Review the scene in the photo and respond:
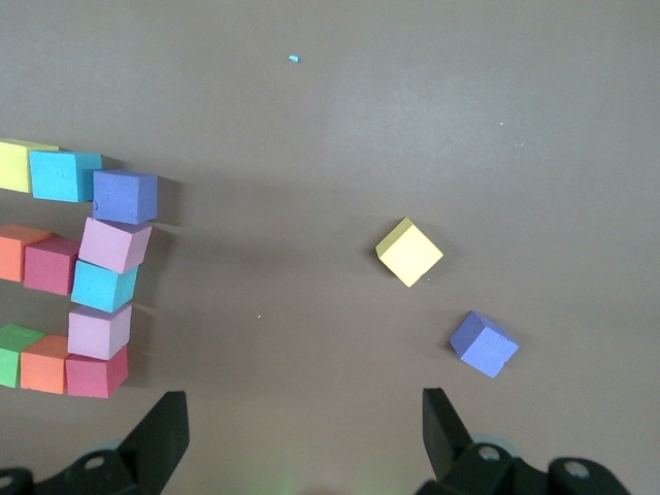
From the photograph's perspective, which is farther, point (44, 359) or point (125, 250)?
point (44, 359)

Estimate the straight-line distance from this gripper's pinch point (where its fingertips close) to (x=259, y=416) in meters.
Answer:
0.544

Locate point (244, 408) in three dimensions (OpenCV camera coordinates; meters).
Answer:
(-0.142, 0.261, 0.649)

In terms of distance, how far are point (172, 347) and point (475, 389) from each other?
1.587 feet

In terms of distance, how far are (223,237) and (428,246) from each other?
290mm

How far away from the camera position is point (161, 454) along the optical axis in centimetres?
12.6

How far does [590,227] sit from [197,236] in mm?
564

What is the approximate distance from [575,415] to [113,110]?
0.834 m

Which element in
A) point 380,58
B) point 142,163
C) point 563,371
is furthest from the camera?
point 563,371

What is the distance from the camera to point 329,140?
544 mm

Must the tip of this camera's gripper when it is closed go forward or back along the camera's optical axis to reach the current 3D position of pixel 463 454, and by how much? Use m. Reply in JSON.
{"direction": "back", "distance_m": 0.054}

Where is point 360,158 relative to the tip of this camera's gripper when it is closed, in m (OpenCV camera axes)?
(0.050, -0.185, 0.385)

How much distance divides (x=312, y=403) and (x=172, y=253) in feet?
1.060

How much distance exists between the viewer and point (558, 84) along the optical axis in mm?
520

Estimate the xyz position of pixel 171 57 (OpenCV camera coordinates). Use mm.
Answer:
(-212, -254, 523)

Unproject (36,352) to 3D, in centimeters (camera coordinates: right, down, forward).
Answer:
(-43.1, 15.0, 57.6)

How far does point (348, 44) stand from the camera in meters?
0.514

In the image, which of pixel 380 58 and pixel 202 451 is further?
pixel 202 451

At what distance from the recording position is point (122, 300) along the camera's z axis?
1.880 feet

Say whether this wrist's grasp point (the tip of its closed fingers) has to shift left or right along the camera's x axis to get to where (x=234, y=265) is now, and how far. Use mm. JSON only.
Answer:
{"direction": "left", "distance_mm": 133}

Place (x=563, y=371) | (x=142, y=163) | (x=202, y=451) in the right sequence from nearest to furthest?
(x=142, y=163), (x=563, y=371), (x=202, y=451)

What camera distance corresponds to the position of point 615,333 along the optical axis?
1.972 ft

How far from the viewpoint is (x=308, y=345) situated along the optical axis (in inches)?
24.35

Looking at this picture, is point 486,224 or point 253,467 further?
point 253,467

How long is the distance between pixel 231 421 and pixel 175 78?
529 millimetres

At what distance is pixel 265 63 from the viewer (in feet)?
1.713

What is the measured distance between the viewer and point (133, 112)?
0.542m
